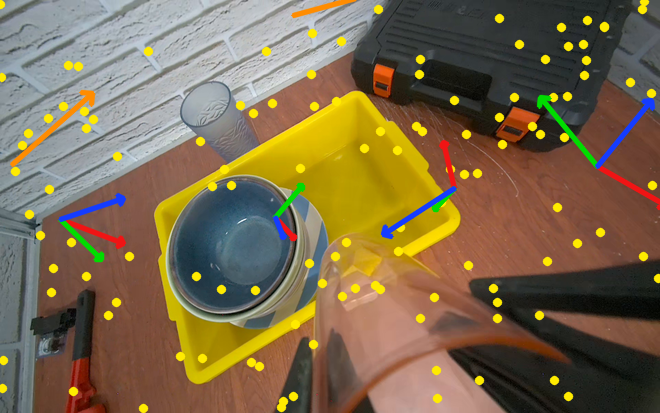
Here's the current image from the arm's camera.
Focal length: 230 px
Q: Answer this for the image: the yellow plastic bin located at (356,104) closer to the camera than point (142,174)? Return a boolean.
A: True
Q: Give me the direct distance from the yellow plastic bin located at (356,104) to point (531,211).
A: 313mm
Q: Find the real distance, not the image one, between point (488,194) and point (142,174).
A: 688mm
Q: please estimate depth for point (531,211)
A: 356mm
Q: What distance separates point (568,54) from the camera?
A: 341mm
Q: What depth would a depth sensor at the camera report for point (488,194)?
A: 374mm
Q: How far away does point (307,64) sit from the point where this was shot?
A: 549mm
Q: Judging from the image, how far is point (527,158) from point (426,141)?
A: 160mm
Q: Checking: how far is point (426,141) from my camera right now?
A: 423mm
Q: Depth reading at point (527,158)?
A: 383mm
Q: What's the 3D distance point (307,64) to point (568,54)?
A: 464mm
